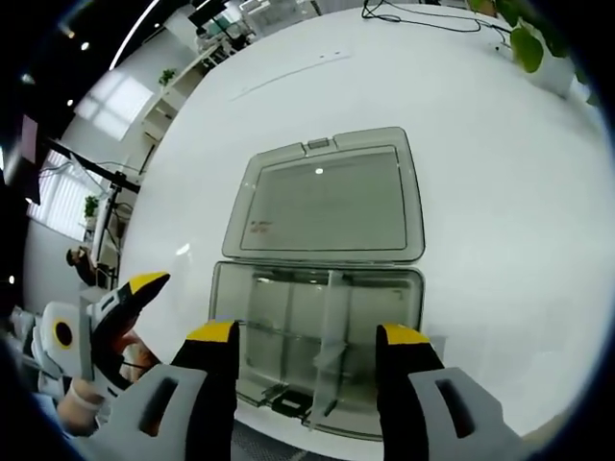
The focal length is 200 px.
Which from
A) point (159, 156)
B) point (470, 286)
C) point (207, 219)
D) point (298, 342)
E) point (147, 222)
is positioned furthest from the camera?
point (159, 156)

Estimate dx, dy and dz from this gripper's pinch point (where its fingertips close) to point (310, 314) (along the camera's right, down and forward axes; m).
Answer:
(-0.002, 0.005, 0.038)

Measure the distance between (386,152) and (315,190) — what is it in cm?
7.0

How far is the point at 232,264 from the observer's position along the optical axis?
167 mm

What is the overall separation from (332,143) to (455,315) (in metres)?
0.18

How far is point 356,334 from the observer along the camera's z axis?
0.467 feet

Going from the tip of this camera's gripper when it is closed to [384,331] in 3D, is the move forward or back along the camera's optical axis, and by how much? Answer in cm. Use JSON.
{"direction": "back", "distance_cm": 3.1}

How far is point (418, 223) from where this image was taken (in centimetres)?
11.5

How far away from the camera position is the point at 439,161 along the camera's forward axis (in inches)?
5.94

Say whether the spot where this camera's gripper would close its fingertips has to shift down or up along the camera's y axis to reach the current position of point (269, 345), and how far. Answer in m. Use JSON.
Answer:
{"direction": "down", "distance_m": 0.042}

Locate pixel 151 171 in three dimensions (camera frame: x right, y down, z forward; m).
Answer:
(-0.539, -0.220, 0.522)

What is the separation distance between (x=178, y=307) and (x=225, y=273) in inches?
6.51

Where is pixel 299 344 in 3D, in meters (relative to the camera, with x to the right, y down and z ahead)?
(-0.008, 0.095, 0.159)

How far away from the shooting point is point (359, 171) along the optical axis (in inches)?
6.25

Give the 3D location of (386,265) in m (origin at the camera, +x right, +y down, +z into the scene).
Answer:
(0.046, 0.018, 0.112)

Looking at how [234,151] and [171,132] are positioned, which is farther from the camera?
[171,132]

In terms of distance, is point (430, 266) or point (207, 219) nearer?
point (430, 266)

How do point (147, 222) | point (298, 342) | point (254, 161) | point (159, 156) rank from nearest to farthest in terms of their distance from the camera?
point (298, 342)
point (254, 161)
point (147, 222)
point (159, 156)

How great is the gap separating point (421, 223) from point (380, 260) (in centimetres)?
3.6

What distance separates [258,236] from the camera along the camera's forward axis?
175mm

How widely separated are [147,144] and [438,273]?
16.991ft

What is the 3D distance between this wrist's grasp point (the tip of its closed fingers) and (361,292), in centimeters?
4.9

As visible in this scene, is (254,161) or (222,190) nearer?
(254,161)

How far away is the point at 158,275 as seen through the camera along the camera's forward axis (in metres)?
0.16

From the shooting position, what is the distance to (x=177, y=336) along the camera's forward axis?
0.23m

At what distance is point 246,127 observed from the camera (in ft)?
0.98

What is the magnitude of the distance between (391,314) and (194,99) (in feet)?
3.04
